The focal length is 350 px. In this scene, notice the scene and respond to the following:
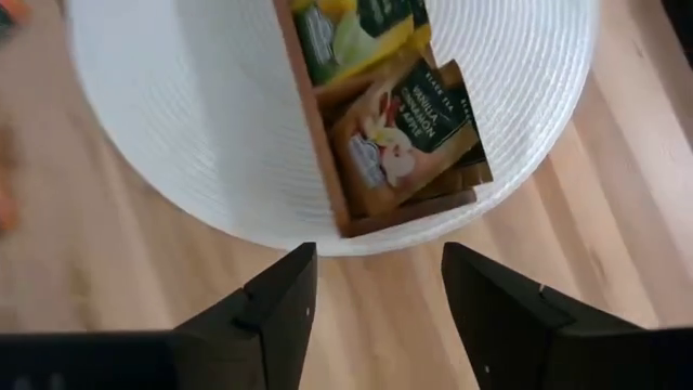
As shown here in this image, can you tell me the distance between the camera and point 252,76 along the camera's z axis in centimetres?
24.1

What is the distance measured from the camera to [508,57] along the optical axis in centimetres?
24.6

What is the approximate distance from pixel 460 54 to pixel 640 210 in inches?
6.66

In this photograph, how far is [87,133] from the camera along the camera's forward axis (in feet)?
0.776

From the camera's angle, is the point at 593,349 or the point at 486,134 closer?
the point at 593,349

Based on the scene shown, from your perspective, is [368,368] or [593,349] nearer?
[593,349]

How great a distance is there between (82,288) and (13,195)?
0.079m

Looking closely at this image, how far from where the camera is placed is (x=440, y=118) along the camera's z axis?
0.171m

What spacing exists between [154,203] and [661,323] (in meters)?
0.360

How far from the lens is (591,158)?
0.246 m

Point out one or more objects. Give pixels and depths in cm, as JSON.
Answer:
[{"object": "green-yellow sachet", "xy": [345, 35], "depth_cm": 20.0}, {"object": "brown vanilla-and-apple sachet", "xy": [406, 137], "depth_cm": 18.2}]

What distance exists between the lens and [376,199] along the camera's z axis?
193 millimetres

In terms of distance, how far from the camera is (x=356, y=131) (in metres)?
0.201

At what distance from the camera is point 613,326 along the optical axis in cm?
5.9

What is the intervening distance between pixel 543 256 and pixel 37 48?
0.379 meters

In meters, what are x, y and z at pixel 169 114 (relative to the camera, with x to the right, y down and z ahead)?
(-0.126, -0.055, 0.237)

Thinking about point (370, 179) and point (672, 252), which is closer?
point (370, 179)

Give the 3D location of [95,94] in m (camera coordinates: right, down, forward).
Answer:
(-0.176, -0.069, 0.237)
